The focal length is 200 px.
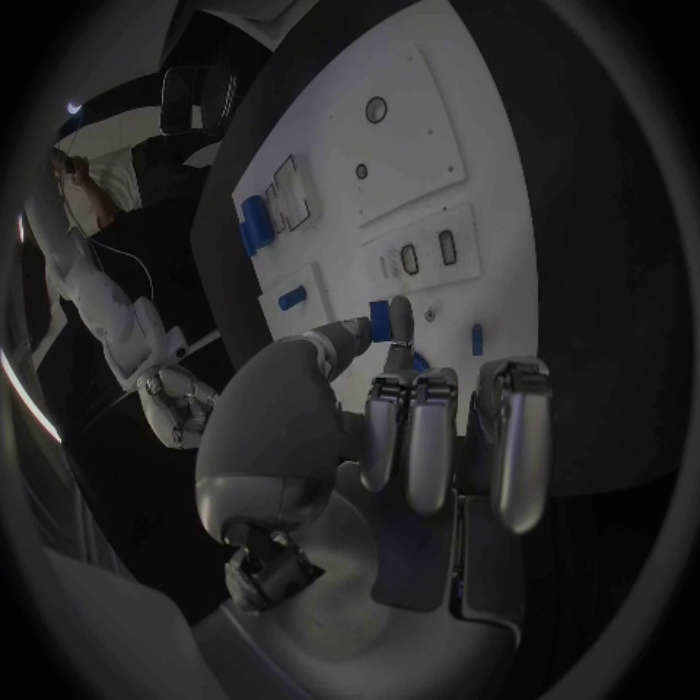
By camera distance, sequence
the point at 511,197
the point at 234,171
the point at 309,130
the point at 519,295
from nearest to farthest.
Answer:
the point at 511,197 < the point at 519,295 < the point at 309,130 < the point at 234,171

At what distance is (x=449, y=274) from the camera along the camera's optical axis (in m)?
0.159

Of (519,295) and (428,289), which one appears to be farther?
(428,289)

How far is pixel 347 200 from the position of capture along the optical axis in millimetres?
188

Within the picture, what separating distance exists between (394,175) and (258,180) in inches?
8.39

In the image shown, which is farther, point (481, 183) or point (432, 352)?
point (432, 352)

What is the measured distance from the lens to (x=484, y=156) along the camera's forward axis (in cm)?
10.8

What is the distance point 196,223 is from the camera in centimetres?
41.3

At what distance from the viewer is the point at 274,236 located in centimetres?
26.2

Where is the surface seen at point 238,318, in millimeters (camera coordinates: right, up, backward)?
(-296, 68, -462)

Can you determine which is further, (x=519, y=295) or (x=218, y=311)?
(x=218, y=311)

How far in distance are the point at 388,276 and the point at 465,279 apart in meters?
0.075

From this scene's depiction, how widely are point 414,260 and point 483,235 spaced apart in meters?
0.064

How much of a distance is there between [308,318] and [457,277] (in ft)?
0.638

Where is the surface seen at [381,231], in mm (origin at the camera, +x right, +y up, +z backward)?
(28, 96, -184)

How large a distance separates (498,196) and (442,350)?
0.131 m

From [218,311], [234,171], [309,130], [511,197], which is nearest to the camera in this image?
[511,197]

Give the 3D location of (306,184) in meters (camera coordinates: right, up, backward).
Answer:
(-0.053, 0.152, -0.192)

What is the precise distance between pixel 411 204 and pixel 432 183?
2.7 centimetres

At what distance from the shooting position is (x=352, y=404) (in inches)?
12.49

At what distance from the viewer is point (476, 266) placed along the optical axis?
5.63 inches

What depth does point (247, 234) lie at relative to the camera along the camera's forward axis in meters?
0.271

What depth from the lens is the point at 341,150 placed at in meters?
0.163
